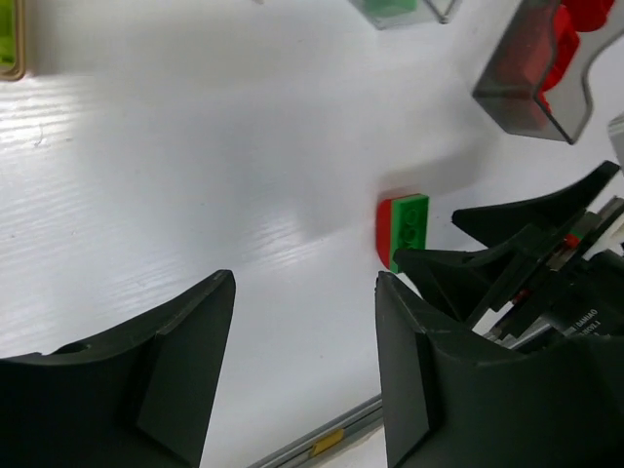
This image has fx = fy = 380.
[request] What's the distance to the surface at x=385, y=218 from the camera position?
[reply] Around 32.0 centimeters.
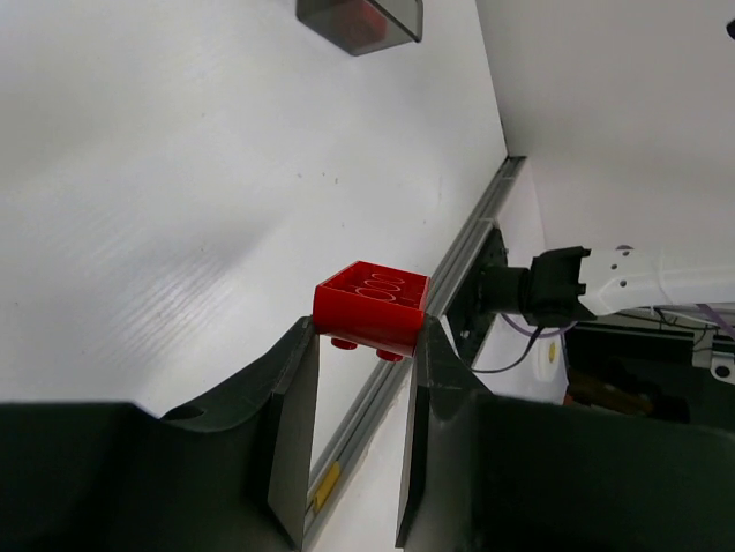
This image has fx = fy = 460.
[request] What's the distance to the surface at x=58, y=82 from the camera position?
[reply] Around 21.2 centimeters.
